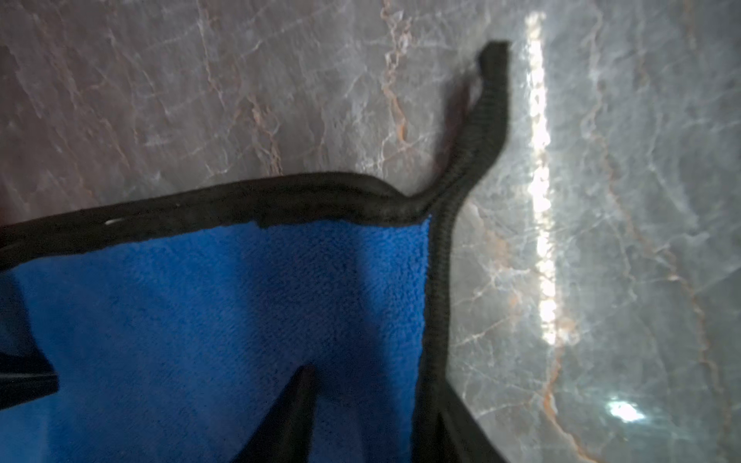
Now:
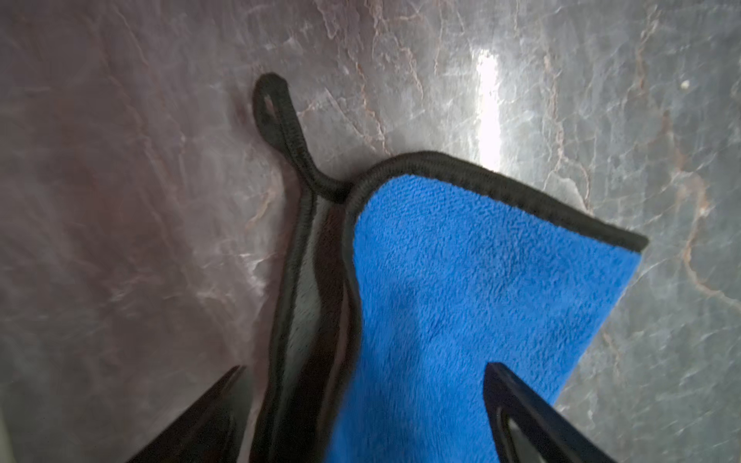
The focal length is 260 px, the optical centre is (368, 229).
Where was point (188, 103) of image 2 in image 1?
out of view
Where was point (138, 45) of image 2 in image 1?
out of view
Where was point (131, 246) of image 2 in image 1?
out of view
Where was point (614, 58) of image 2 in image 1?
[350, 99]
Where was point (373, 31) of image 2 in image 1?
[72, 106]
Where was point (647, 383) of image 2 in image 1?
out of view
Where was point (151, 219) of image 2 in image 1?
out of view
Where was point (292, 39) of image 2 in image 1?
[12, 124]
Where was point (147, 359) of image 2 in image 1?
out of view
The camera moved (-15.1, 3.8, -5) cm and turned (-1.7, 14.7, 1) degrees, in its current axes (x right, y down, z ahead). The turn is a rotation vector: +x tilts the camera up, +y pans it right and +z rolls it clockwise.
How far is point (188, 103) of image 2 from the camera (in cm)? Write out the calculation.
In image 1: out of view, so can't triangulate
Depth by eye ≈ 12.4 cm
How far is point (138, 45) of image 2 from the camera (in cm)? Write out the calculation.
In image 1: out of view, so can't triangulate
Depth by eye ≈ 11.8 cm
